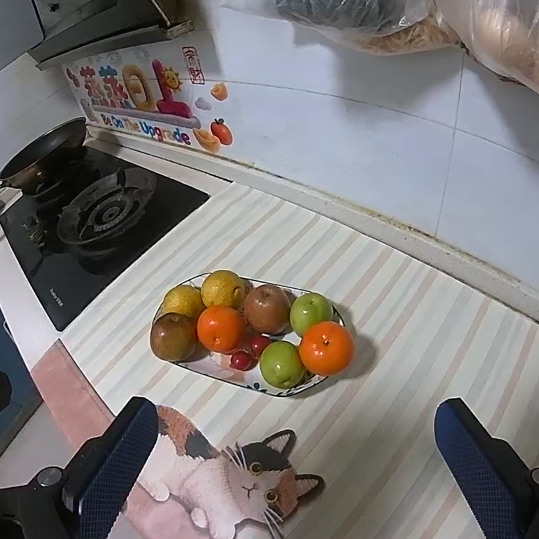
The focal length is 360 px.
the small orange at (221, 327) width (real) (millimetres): 63
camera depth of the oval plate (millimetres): 474
